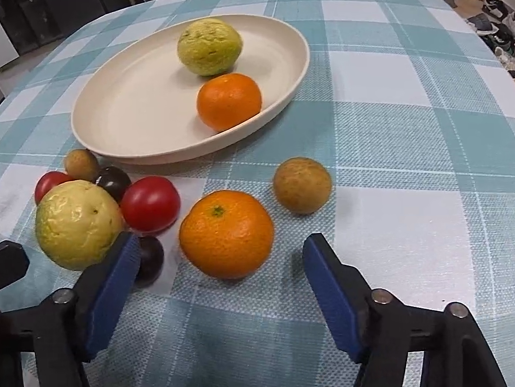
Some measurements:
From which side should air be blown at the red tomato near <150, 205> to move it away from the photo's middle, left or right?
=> Right.
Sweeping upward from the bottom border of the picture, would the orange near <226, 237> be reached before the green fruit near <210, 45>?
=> Yes.
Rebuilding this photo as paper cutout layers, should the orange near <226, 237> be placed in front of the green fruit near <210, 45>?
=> Yes.
